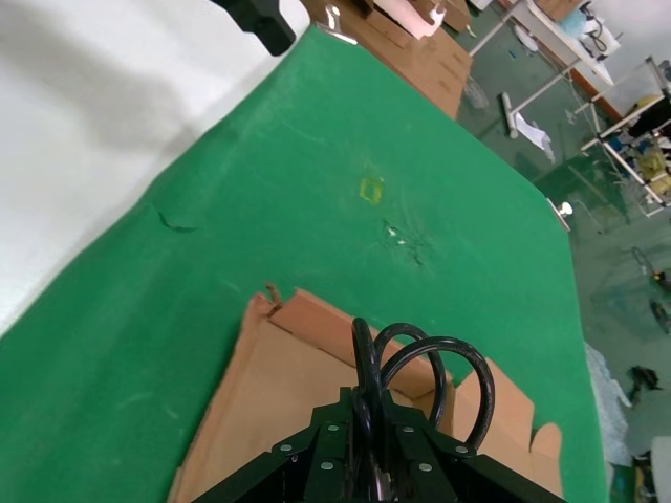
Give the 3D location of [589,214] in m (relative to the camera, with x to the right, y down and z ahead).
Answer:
(2.068, -0.327, 3.343)

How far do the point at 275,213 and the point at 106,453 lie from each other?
9.97 inches

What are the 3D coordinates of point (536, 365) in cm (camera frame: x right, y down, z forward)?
(27.2, 15.2, 55.9)

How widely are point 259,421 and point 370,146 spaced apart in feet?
1.298

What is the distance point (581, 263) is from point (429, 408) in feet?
9.591

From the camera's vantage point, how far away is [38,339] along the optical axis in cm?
26.7

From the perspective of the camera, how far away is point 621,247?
3395 mm

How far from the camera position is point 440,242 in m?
0.566

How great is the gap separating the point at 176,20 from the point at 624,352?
3013 mm

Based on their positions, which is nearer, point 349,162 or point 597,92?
point 349,162

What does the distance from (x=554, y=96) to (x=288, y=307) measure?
489.8cm

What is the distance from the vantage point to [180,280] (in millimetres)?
339

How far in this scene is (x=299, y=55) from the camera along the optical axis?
57.5 cm

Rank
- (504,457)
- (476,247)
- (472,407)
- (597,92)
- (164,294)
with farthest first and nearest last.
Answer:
(597,92) → (476,247) → (504,457) → (472,407) → (164,294)

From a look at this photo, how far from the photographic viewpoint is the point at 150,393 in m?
0.289

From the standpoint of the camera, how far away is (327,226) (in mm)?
462

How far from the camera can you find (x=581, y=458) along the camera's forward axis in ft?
1.693

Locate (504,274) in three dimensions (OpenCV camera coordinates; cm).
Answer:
(25.2, 3.0, 62.0)

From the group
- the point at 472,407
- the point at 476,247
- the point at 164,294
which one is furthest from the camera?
the point at 476,247

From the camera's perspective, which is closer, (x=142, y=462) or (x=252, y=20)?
(x=142, y=462)

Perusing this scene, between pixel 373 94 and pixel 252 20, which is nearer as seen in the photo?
pixel 252 20

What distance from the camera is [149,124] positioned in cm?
39.8

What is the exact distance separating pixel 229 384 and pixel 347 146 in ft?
1.154
